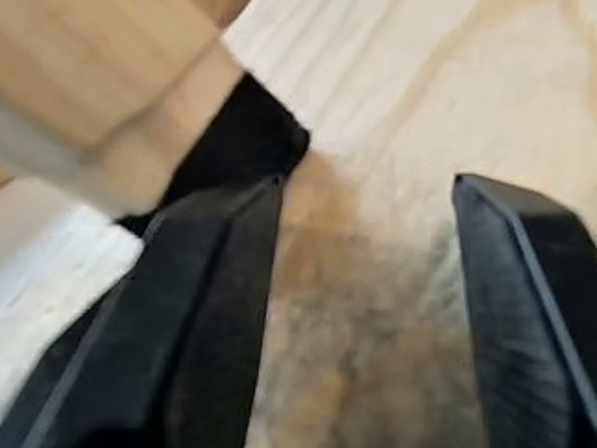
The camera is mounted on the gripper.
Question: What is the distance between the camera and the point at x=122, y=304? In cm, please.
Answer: 6.7 centimetres

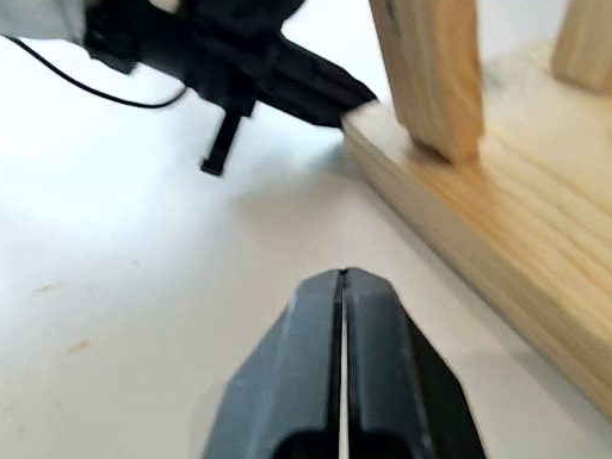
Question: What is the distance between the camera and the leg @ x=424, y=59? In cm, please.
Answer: 13.9 centimetres

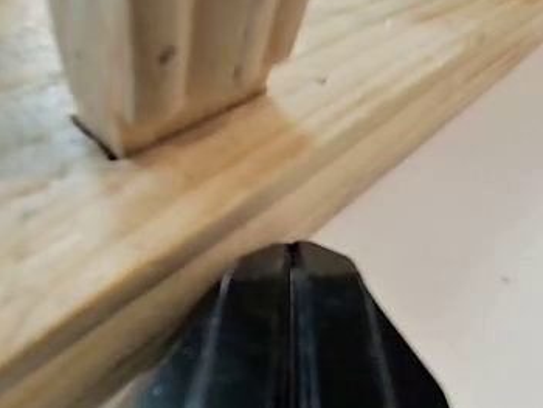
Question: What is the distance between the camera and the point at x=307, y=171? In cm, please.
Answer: 9.3 centimetres

